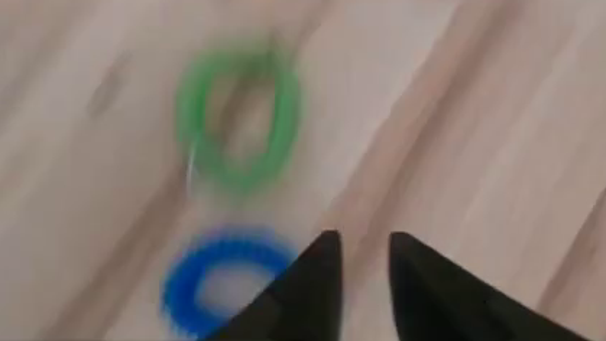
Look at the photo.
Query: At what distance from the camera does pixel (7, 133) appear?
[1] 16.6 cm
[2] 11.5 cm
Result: 1
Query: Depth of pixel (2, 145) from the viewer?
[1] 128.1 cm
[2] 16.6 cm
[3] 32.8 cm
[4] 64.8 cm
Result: 2
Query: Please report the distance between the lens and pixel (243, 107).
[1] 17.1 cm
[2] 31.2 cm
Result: 1
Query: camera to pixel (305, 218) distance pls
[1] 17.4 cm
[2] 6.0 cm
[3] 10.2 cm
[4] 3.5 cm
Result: 1
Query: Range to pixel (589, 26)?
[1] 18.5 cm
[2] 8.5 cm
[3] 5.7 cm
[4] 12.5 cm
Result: 1
